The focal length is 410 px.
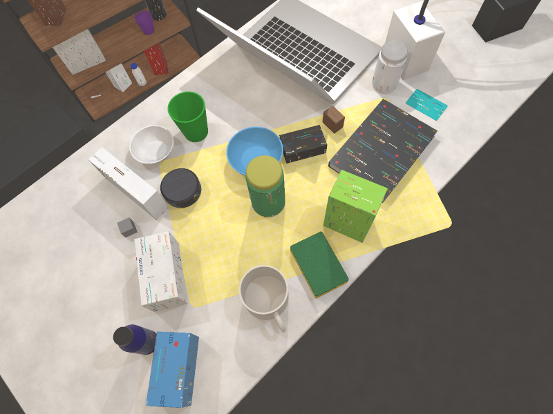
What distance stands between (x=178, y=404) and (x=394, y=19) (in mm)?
922

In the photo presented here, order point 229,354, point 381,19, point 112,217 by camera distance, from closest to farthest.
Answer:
point 229,354 → point 112,217 → point 381,19

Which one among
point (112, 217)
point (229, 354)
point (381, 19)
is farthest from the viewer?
point (381, 19)

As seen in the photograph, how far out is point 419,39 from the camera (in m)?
0.912

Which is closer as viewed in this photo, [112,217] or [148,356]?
[148,356]

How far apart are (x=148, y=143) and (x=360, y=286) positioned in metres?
1.098

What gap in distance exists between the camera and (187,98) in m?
0.932

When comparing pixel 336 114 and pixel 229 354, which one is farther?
pixel 336 114

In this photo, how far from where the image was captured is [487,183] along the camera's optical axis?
74.03 inches

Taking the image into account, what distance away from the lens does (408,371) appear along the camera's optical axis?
159.1 centimetres

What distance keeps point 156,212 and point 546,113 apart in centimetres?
198.0

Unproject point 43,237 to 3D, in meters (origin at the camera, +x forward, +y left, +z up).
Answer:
(0.905, 0.507, -0.067)

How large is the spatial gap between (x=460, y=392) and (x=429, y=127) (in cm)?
112.2

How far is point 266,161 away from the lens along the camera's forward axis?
784 mm

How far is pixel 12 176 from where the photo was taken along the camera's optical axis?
5.694ft

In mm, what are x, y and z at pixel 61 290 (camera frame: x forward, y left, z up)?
(858, 444, -172)

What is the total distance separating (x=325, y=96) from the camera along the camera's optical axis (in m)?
0.929

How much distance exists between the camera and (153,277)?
0.781 m

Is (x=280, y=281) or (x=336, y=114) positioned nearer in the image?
(x=280, y=281)

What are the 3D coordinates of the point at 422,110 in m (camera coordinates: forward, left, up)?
(0.991, -0.349, 0.230)

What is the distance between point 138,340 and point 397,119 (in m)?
0.716

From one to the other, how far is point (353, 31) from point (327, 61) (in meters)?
0.121

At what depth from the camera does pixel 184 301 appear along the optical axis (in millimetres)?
815
